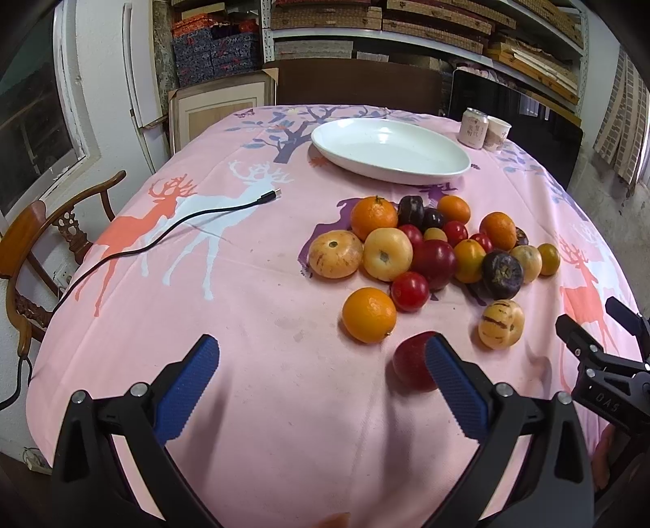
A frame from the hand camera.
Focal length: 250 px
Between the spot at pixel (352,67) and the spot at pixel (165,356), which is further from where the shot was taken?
spot at pixel (352,67)
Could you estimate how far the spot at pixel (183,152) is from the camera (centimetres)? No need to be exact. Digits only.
39
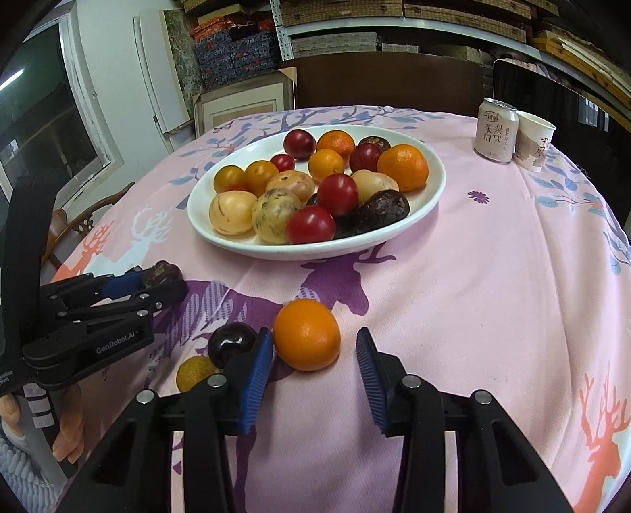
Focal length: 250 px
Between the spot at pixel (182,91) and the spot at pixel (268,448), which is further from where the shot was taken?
spot at pixel (182,91)
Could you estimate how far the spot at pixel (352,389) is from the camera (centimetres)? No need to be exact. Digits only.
12
